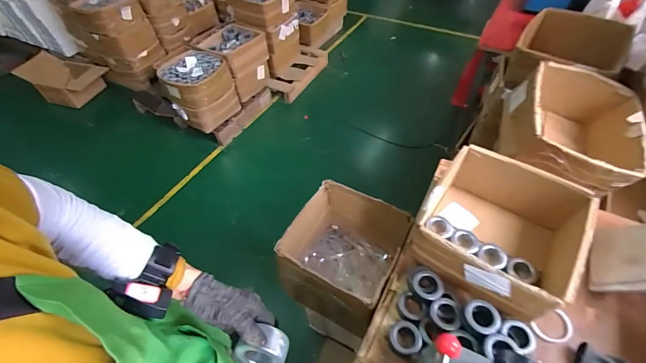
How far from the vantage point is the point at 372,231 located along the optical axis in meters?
1.086

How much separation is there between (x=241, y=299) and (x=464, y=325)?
19.83 inches

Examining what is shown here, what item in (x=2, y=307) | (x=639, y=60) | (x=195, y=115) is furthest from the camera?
(x=195, y=115)

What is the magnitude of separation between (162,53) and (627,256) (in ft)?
8.828

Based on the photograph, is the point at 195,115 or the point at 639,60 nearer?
the point at 639,60

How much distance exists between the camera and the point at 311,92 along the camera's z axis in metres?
2.406

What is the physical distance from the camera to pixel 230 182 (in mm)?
1993

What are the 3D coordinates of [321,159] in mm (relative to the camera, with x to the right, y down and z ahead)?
(-8, -136, 2009)

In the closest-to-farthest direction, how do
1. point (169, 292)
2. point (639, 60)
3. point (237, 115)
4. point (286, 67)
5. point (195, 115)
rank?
point (169, 292)
point (639, 60)
point (195, 115)
point (237, 115)
point (286, 67)

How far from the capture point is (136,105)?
2213mm

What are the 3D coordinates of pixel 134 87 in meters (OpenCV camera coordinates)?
(-1.398, -0.702, 2.371)

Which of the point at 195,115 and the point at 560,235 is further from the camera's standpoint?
the point at 195,115

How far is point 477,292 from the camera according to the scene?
0.736m

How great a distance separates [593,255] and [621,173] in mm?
240

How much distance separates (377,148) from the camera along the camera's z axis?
2064mm

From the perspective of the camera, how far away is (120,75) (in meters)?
2.345

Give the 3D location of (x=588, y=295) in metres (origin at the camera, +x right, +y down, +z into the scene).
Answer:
(0.648, 0.279, 0.779)

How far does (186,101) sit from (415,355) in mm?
1738

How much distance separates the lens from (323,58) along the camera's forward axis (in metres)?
2.527

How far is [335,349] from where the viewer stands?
4.192ft

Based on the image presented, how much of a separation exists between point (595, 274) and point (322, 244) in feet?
2.526

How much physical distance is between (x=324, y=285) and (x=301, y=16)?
7.975 ft

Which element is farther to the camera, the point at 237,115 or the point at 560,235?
the point at 237,115
